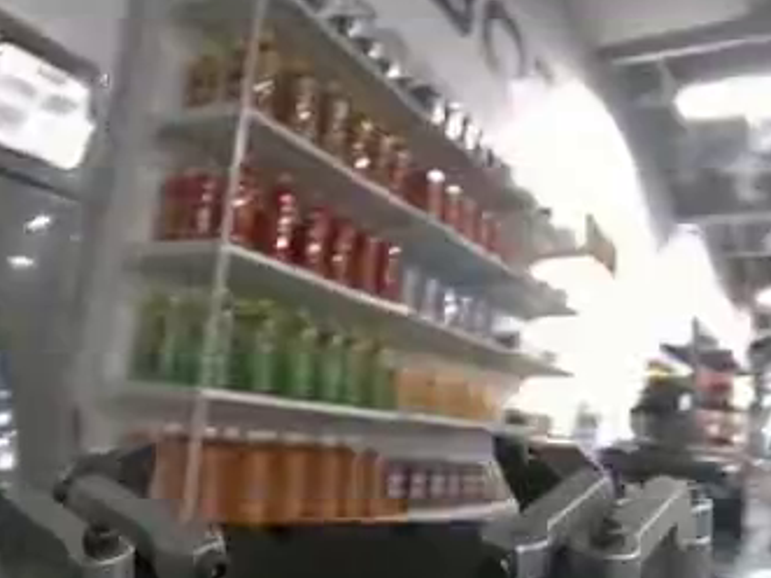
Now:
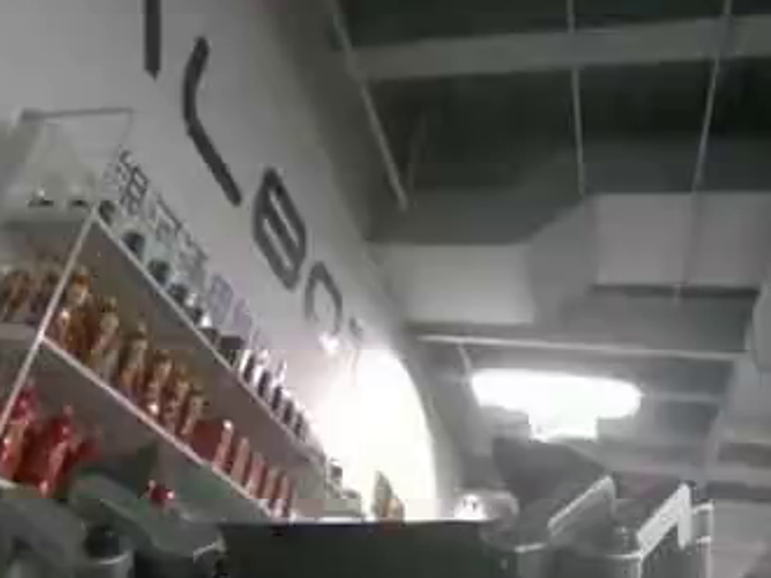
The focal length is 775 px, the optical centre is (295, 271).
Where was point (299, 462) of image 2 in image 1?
[509, 204]
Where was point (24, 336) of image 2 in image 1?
[227, 115]
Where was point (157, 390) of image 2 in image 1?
[362, 150]
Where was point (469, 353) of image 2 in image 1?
[671, 68]
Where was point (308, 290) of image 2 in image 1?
[485, 32]
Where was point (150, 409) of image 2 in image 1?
[360, 167]
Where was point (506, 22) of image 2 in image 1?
out of view
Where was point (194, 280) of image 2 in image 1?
[370, 39]
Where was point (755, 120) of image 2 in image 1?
out of view
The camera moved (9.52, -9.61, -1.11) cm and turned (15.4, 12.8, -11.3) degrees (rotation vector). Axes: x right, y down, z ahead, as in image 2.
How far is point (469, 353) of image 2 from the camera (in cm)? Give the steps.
Match in image 1: (671, 68)
Lens distortion: small
With the camera's turn undone = (671, 68) rotated by (-15.4, -12.8, 11.3) degrees = (479, 341)
Shift in y = 341 − 353 = -12 px
Pixels from centre = 341 − 271 = 70 px
Depth = (focal length × move down − pixels from centre × move ahead) / shift = (775 × (-9.61) − 70 × (-1.11)) / (-12) = (-7447.75 − (-77.7)) / (-12) = -7370.05 / (-12) = 614.2 cm
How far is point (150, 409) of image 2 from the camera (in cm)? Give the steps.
Match in image 1: (360, 167)
Lens distortion: small
With the camera's turn undone = (360, 167) rotated by (-15.4, -12.8, 11.3) degrees = (185, 374)
Shift in x = 185 − 150 = 35 px
Pixels from centre = 185 − 295 = -110 px
Depth = (focal length × move right − pixels from centre × move ahead) / shift = (775 × 9.52 − (-110) × (-1.11)) / 35 = (7378 − 122.1) / 35 = 7255.9 / 35 = 207.3 cm
